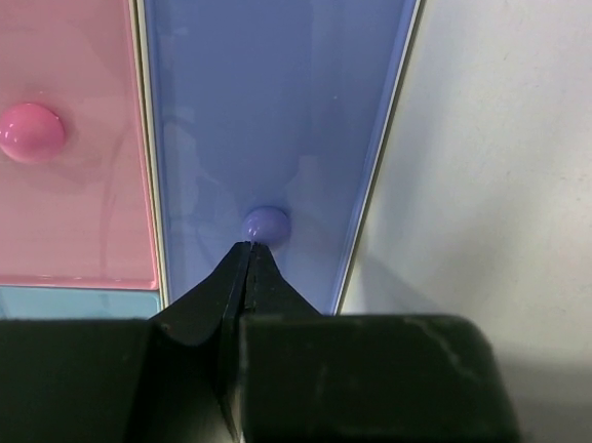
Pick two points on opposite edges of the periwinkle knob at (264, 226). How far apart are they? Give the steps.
Real span ≈ 1.9 cm
Edges: (242, 226), (290, 226)
Apparent span = 290 - 242 = 48 px
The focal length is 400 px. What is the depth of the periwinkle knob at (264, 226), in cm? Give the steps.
Distance from the camera = focal length · real span / apparent span = 400 · 1.9 / 48 = 15.8 cm
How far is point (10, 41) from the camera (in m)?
0.119
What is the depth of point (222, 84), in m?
0.130
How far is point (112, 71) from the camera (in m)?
0.127
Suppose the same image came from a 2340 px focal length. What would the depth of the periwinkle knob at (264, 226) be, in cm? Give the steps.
Distance from the camera = focal length · real span / apparent span = 2340 · 1.9 / 48 = 92.6 cm
